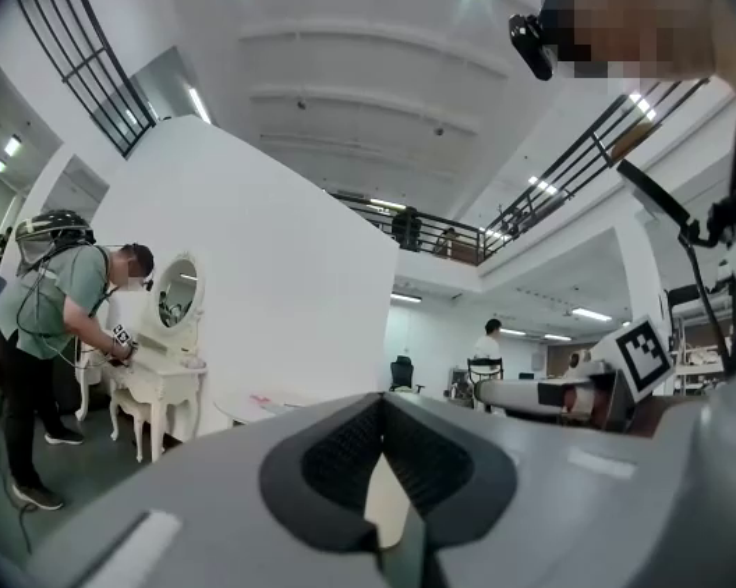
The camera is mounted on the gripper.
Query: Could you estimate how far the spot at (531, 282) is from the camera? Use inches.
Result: The spot at (531, 282) sits about 115.0in away.
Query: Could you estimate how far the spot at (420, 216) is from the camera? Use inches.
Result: The spot at (420, 216) sits about 138.3in away.
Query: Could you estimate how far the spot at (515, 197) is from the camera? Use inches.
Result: The spot at (515, 197) sits about 195.7in away.
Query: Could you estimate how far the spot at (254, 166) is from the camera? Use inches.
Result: The spot at (254, 166) sits about 69.5in away.
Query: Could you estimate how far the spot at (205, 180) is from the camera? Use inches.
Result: The spot at (205, 180) sits about 66.2in away.
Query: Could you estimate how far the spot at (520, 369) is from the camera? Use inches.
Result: The spot at (520, 369) sits about 210.3in away.
